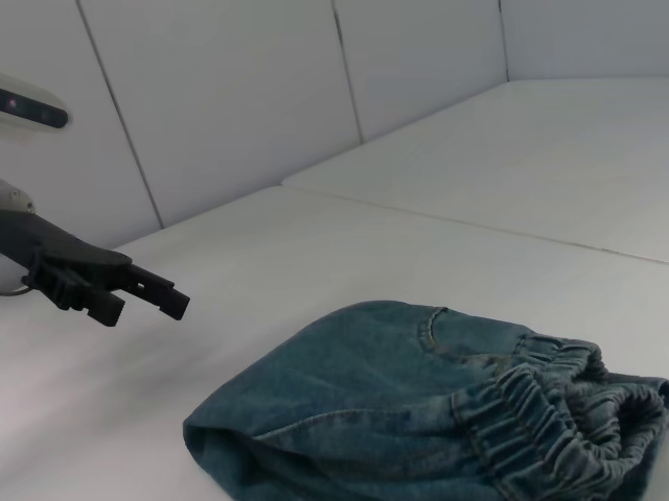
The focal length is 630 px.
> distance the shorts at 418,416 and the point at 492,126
789 mm
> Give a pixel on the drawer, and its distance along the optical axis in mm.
not in frame
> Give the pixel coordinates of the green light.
can't see any green light
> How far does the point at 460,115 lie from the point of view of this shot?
1147 mm
